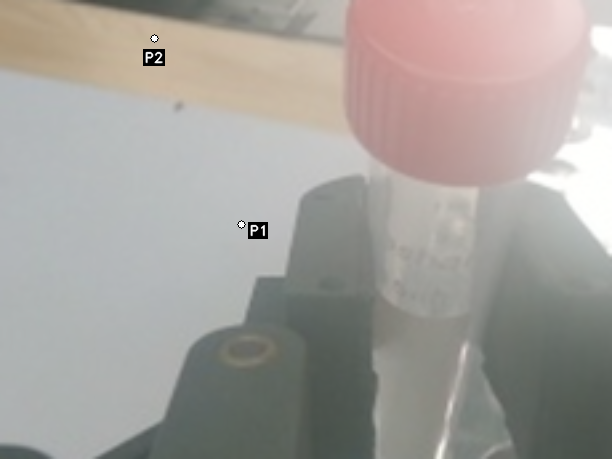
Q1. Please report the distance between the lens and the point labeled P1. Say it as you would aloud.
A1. twenty-nine centimetres

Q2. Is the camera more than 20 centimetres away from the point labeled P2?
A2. yes

